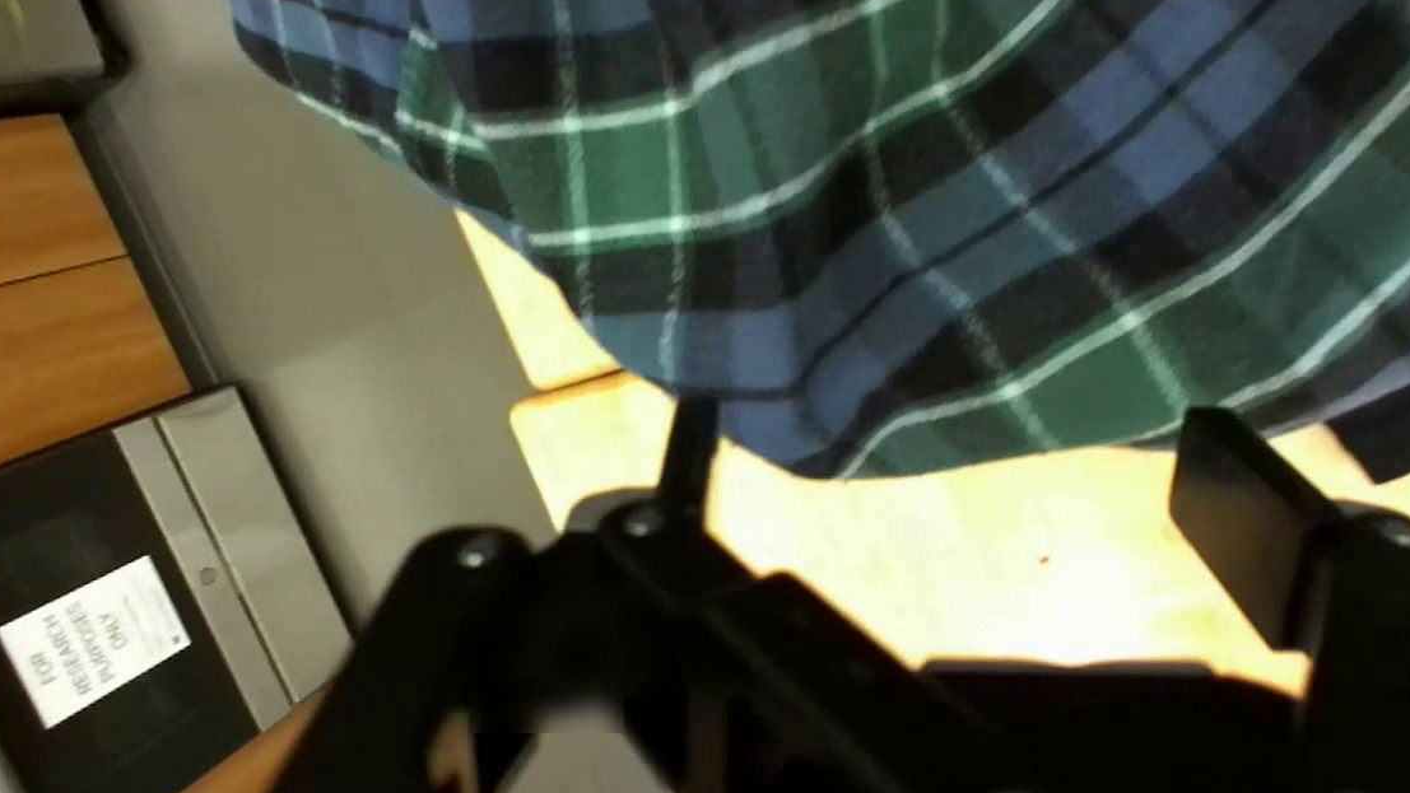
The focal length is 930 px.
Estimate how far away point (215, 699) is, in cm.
212.3
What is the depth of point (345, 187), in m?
1.971
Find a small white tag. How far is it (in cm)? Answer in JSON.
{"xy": [101, 634], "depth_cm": 196.2}
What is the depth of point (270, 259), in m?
2.167
